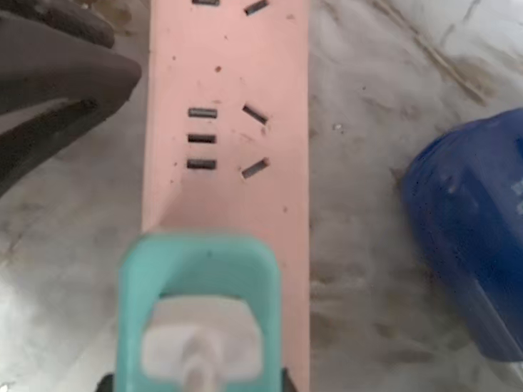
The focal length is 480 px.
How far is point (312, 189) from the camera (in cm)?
15.6
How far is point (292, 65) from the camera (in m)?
0.128
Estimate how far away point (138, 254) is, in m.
0.081
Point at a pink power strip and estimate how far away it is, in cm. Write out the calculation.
Pixel: (227, 150)
Edges: (150, 66), (307, 65)
Apparent span = √((307 − 150)² + (66 − 65)²) = 157 px
True span ≈ 4.2 cm
Depth = focal length × true span ÷ apparent span = 480 × 4.2 ÷ 157 = 12.8 cm
